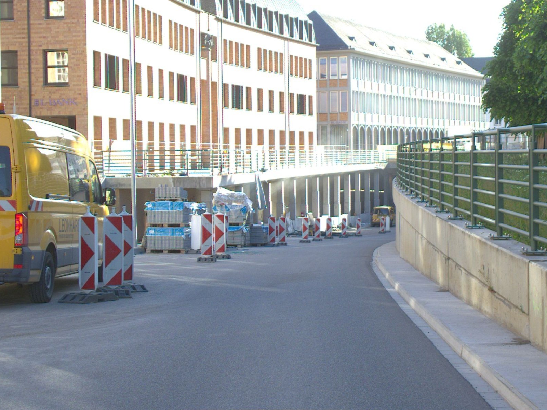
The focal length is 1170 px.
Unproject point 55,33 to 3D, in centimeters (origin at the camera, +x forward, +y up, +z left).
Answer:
(6656, 968, 1241)

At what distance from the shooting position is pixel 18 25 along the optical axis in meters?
66.9

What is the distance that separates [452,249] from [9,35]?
41.1 meters

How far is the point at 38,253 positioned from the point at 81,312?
4.79ft

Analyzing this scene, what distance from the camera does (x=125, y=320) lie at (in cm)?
1370

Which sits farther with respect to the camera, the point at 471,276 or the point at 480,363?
the point at 471,276

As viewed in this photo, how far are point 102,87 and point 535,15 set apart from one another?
2831cm

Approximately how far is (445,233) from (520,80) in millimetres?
38320

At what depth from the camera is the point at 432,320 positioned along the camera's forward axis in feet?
46.0

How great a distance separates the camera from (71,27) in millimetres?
66369

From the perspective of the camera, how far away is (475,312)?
44.4 ft

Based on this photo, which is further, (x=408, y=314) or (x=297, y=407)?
(x=408, y=314)

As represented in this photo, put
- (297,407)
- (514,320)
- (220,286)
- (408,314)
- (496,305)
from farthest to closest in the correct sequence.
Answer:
1. (220,286)
2. (408,314)
3. (496,305)
4. (514,320)
5. (297,407)

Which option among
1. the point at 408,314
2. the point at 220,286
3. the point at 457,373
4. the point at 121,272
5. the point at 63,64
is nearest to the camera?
the point at 457,373

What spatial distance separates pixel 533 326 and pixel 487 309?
275 centimetres

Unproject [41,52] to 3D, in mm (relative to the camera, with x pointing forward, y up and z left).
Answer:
(66705, 8656, 13271)

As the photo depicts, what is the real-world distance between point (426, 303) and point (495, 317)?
2.22m

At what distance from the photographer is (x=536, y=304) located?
1065 centimetres

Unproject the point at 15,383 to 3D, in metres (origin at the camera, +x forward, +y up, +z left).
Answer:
(9.17, -1.39, 2.02)

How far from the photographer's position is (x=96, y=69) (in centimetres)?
6627

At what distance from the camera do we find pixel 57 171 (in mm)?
16352

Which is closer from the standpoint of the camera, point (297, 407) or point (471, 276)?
point (297, 407)

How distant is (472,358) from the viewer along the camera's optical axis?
10461mm
